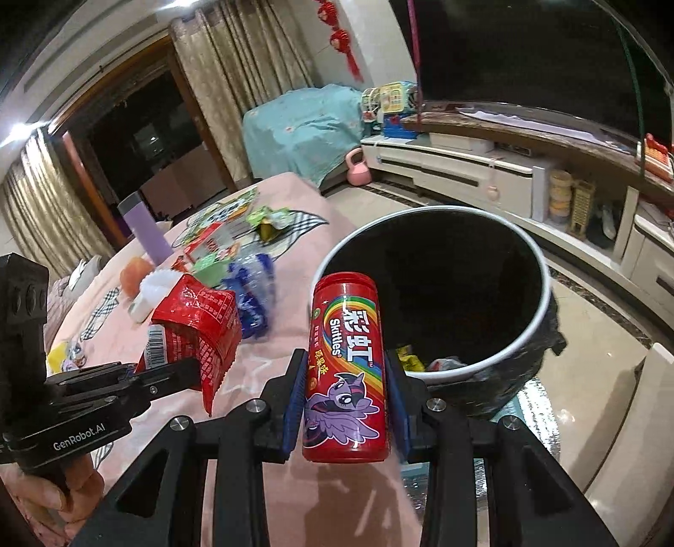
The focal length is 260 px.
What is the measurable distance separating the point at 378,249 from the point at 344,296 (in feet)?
0.582

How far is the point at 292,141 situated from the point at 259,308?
1.589m

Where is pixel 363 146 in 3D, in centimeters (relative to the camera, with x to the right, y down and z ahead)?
(16.9, -83.9, 156.6)

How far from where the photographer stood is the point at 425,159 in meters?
1.131

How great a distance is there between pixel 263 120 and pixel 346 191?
3.068ft

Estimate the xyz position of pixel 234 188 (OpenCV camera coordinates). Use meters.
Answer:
(-1.030, -0.862, 2.398)

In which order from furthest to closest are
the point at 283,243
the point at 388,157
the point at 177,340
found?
the point at 388,157 → the point at 283,243 → the point at 177,340

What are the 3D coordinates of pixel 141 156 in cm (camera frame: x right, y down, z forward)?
(-275.5, -170.6, 264.4)

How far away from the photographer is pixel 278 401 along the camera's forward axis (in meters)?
0.078

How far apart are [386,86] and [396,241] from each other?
1430 millimetres

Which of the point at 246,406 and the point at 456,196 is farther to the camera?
the point at 456,196

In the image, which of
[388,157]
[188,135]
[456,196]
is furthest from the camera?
[188,135]

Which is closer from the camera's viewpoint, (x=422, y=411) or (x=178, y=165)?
(x=422, y=411)

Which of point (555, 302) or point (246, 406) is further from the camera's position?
point (555, 302)

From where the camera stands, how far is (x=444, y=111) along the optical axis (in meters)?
1.069

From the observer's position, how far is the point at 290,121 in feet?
5.370

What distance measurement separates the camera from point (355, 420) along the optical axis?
0.081 m

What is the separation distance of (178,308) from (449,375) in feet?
0.518

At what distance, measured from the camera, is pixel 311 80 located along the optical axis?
209.3 cm

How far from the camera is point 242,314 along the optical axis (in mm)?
231

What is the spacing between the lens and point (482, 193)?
930 millimetres

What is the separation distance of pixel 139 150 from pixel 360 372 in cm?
414.8

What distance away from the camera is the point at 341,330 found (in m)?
0.107
